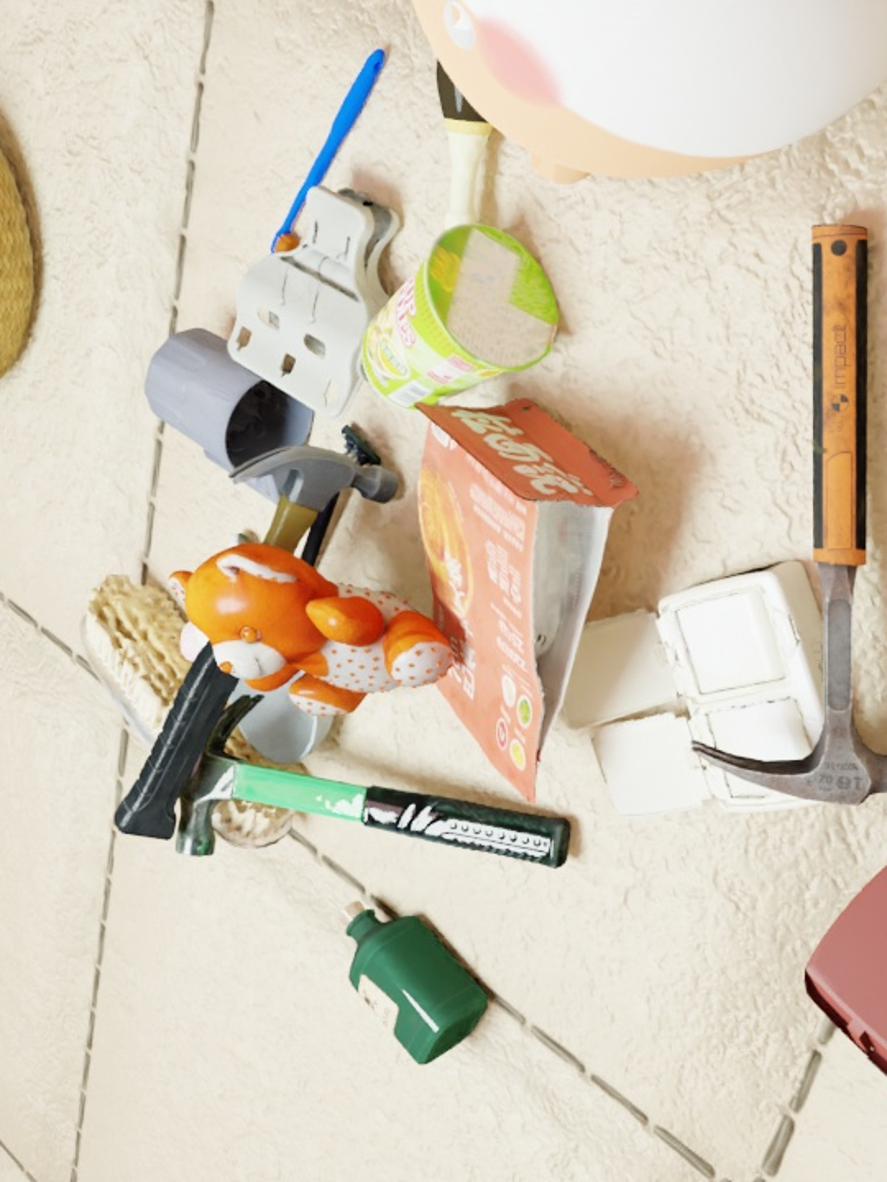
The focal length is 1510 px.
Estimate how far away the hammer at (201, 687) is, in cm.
109.4
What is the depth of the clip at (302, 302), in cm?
105.8
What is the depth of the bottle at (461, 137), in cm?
93.7
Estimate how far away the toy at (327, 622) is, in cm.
101.5
